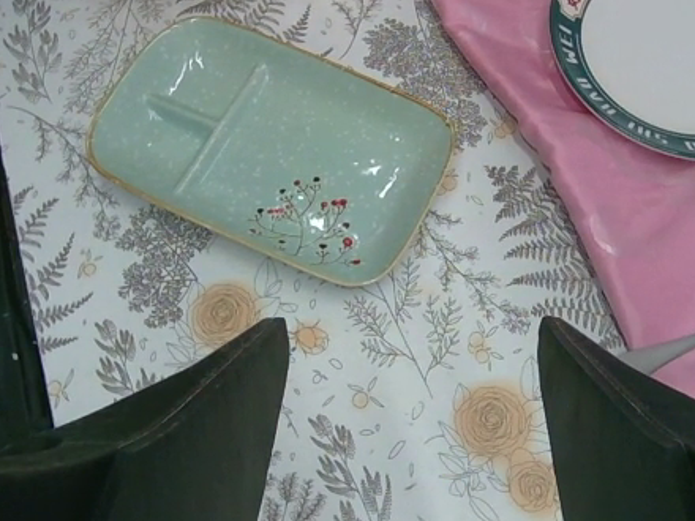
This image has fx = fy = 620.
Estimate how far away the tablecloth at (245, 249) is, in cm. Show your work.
Physical size ≈ 33.4 cm
Edge pixels: (31, 290), (554, 191)
Apparent size = √((554 − 31)² + (290 − 191)²) = 532 px
Depth = focal length × physical size ÷ apparent size = 620 × 33.4 ÷ 532 = 38.9 cm
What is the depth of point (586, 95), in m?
0.405
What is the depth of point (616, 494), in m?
0.091
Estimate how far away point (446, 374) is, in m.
0.365
